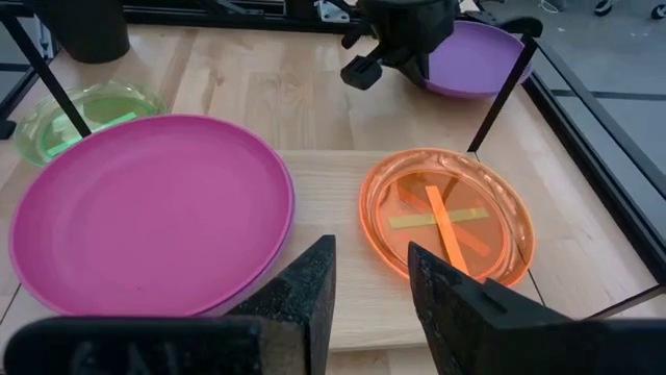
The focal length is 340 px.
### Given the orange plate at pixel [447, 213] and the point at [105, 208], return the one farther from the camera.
The orange plate at pixel [447, 213].

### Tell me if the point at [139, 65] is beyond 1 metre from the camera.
No.

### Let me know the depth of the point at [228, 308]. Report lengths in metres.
Roughly 0.227 metres.

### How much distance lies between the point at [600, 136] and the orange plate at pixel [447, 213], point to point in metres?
Roughly 0.298 metres.

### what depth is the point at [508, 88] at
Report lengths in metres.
Roughly 0.304 metres.

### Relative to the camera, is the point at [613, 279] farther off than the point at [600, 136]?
No.

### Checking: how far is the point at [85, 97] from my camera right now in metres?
Roughly 0.415 metres.

